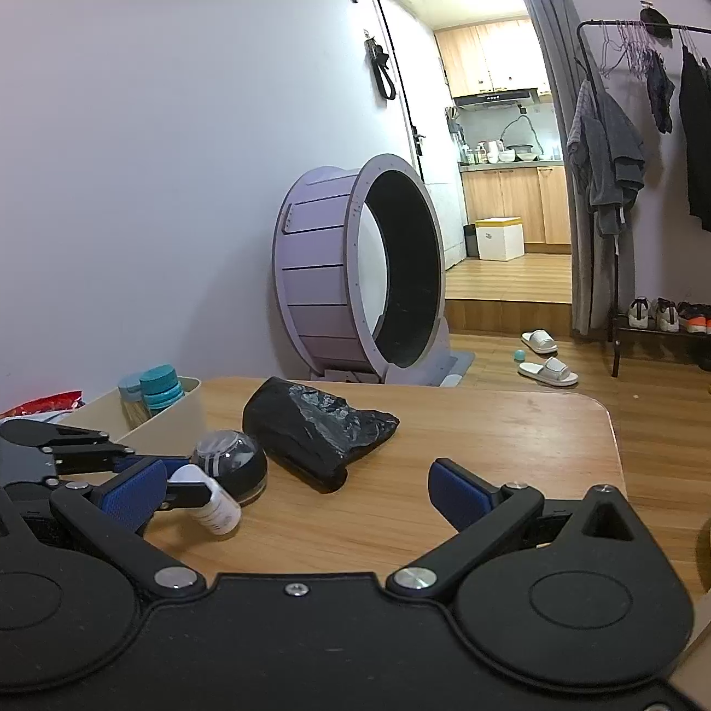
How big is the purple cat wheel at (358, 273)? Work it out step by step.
Actual span: about 64.3 cm
Edge pixels: (352, 170), (365, 373)
Span in pixels = sqrt((365 - 352)^2 + (373 - 170)^2) = 203 px
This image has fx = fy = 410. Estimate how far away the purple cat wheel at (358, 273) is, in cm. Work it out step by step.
Depth = focal length * actual span / span in pixels = 410 * 64.3 / 203 = 129.9 cm
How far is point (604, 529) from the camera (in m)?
0.069
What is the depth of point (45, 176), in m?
0.774
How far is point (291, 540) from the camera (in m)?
0.295
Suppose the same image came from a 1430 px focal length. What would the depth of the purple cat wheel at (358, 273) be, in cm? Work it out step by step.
Depth = focal length * actual span / span in pixels = 1430 * 64.3 / 203 = 453.0 cm
